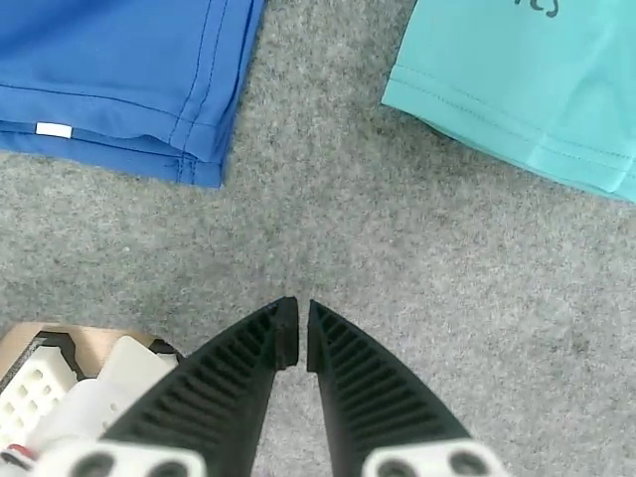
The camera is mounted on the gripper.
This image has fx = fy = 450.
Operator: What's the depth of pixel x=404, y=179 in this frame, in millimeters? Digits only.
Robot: 242
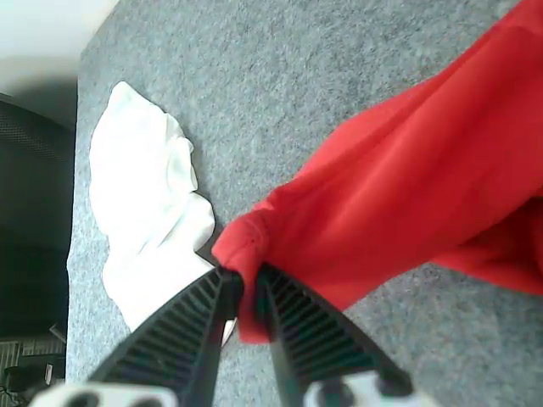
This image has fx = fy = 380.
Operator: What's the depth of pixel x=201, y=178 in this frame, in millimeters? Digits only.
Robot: 308
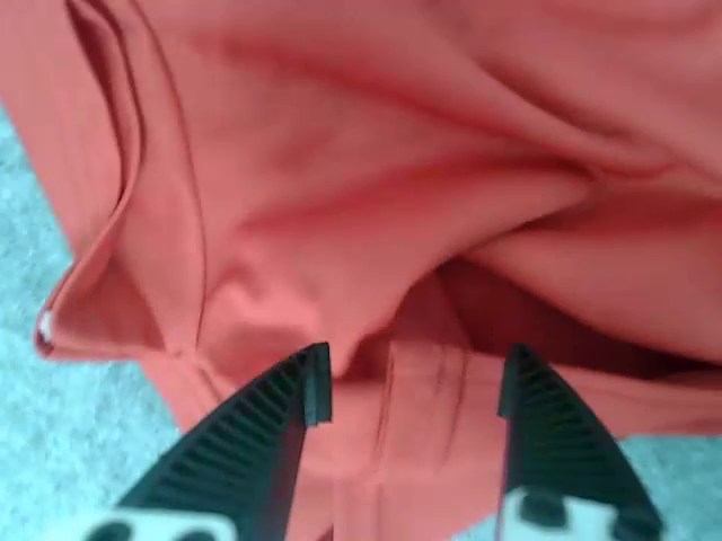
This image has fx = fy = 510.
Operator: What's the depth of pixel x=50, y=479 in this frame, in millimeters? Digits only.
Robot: 199
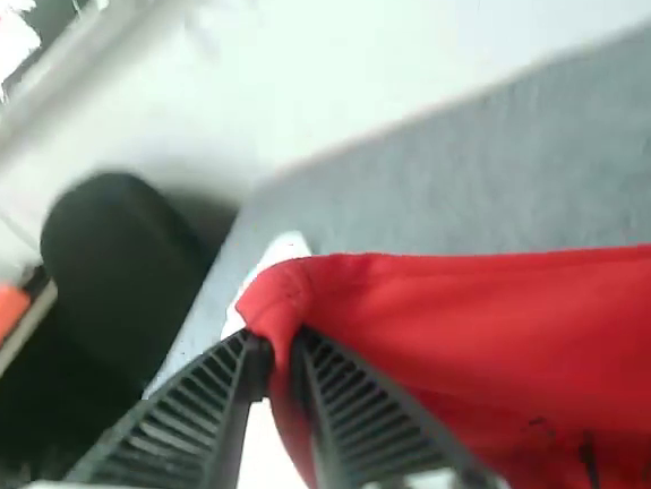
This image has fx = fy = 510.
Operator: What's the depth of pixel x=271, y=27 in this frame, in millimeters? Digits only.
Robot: 522
